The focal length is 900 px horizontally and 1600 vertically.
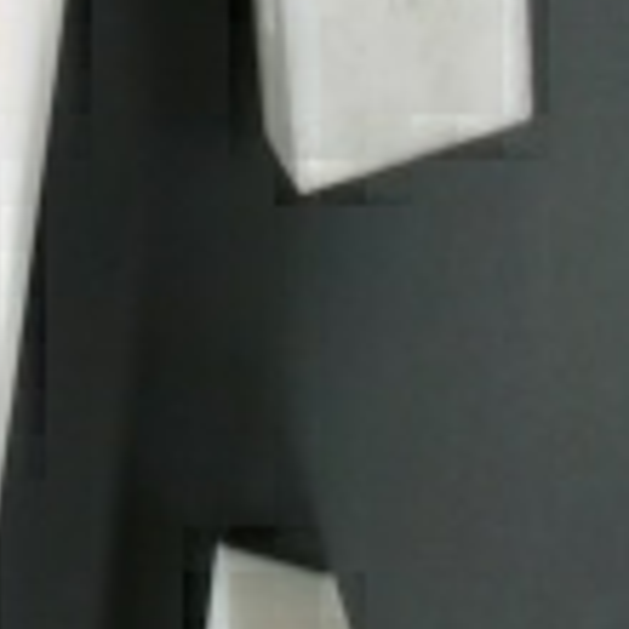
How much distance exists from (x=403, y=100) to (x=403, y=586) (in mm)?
60

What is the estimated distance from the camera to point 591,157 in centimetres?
15.4

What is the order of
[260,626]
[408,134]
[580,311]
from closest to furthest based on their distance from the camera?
[408,134]
[260,626]
[580,311]

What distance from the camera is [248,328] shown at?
0.478 ft

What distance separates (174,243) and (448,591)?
0.06 metres

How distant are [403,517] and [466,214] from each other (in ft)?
0.10

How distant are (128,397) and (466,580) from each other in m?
0.06

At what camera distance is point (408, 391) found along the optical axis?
0.15 meters

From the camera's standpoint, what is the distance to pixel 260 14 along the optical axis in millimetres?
133

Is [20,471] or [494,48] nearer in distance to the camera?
[494,48]

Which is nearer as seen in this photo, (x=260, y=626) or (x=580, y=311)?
(x=260, y=626)

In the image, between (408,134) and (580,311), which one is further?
(580,311)

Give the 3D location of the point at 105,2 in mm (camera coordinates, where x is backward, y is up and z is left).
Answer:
(-134, 27, 32)

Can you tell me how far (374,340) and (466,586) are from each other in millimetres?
31

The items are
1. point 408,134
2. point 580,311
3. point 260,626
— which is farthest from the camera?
point 580,311

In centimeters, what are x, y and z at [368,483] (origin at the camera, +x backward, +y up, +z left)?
(-15.4, -1.6, -0.9)

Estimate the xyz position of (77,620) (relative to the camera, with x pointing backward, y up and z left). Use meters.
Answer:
(-0.146, -0.028, 0.039)

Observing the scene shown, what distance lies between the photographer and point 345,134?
0.11 metres

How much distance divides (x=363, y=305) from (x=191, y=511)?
34 mm

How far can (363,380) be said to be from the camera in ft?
0.49

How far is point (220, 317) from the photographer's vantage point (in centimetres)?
14.4

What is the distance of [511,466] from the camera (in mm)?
159

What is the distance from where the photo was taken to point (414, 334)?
0.15 m
